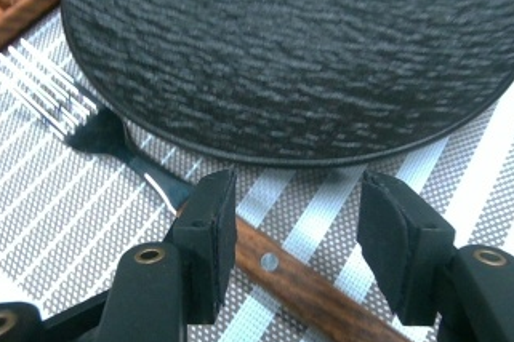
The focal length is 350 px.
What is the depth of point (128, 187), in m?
0.14
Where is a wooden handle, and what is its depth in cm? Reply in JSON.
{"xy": [308, 286], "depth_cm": 12.0}
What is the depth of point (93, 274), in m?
0.13
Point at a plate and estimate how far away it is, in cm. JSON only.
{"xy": [292, 71], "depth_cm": 14.9}
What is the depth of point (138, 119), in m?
0.12
